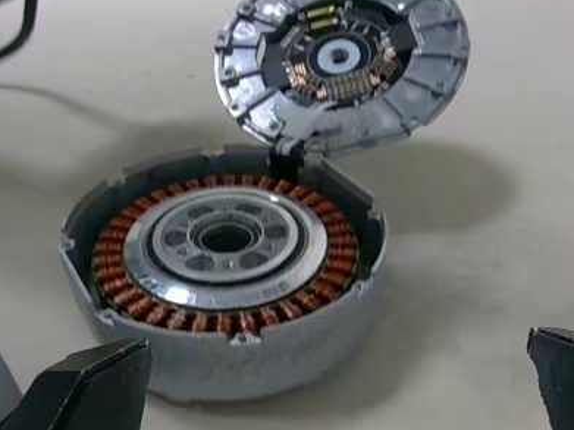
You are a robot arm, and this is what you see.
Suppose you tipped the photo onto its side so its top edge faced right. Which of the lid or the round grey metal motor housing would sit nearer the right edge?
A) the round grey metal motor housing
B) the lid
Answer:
B) the lid
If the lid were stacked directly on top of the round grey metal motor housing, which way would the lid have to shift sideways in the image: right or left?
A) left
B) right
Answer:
A) left
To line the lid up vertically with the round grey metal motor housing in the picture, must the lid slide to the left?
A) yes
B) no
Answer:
A) yes
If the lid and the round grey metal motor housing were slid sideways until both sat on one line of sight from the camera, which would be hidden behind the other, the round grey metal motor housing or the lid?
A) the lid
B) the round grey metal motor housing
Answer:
A) the lid
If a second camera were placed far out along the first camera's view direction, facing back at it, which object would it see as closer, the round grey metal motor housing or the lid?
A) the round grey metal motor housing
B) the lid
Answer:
B) the lid
